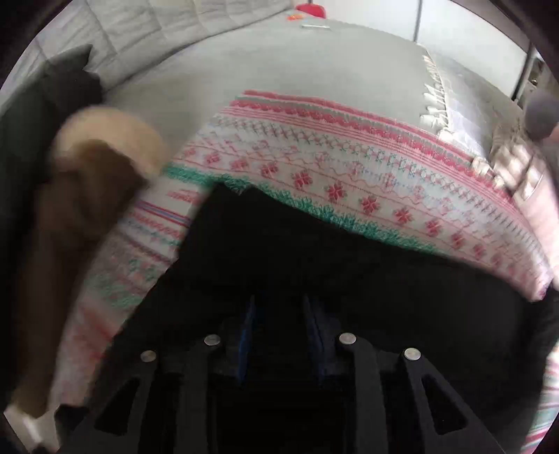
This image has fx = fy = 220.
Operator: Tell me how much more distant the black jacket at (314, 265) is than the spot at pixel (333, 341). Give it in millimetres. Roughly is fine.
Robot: 54 millimeters.
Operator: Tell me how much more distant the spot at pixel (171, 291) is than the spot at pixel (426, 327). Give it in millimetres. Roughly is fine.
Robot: 28 millimeters.
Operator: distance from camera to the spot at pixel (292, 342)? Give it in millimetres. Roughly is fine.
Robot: 114 millimeters.
